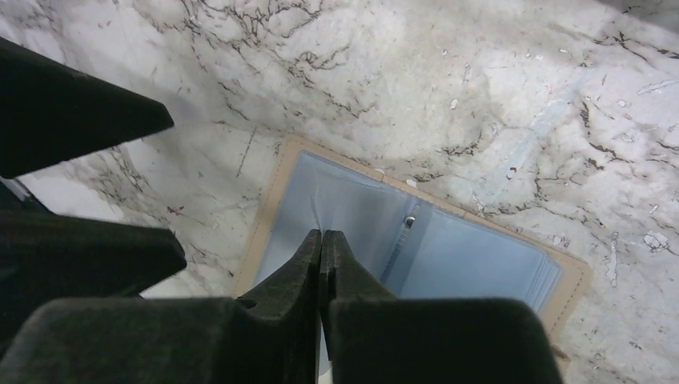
point x=616, y=274 distance from lens (mm) ... 146
point x=275, y=251 depth (mm) ... 203
point x=354, y=16 camera range (mm) ... 169
range point x=652, y=294 to point x=655, y=328 (mm) ... 15
